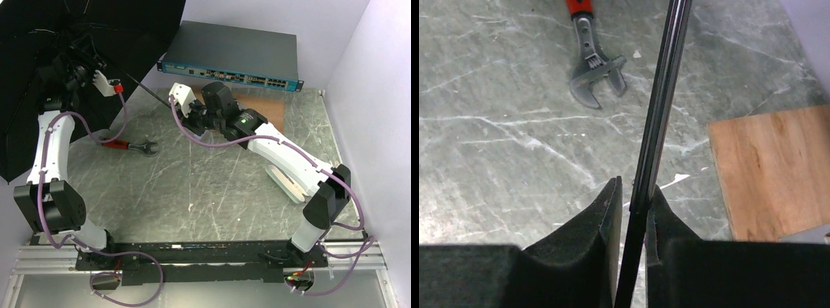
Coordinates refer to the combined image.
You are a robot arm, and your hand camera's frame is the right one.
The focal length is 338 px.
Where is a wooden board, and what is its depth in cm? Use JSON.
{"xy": [785, 172], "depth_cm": 47.7}
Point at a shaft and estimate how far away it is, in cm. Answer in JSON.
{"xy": [668, 63], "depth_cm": 10.0}
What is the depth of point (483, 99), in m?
0.403
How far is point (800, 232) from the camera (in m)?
0.462
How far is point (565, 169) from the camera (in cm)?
41.2
